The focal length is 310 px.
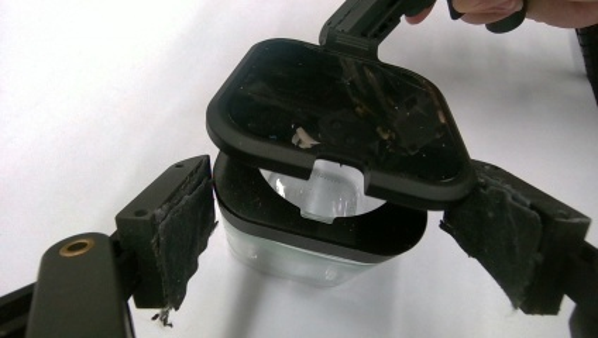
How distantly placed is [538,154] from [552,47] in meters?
0.14

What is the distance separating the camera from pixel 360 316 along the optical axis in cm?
16.0

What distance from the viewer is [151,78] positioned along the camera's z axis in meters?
0.22

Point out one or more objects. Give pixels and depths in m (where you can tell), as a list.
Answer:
- hinged black lid (337,116): 0.080 m
- clear box (294,251)

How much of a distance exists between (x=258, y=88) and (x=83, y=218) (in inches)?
5.58

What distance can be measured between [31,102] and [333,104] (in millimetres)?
213

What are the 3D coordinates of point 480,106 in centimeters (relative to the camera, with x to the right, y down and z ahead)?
(14.7, -5.1, 24.8)

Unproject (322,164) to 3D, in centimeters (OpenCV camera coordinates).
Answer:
(0.5, -0.1, 7.3)

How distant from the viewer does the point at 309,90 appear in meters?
0.09

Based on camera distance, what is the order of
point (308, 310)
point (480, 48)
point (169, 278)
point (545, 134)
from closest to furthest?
point (169, 278) < point (308, 310) < point (545, 134) < point (480, 48)

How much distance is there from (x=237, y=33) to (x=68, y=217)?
0.18m

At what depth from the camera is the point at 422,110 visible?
0.285 feet

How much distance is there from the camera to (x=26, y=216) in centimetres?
16.1

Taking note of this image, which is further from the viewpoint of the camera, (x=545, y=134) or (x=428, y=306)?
(x=545, y=134)

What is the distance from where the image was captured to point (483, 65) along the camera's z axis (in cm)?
27.3

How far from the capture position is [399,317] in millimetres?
162

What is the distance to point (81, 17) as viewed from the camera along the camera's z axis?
23.5 centimetres

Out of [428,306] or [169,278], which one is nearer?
[169,278]
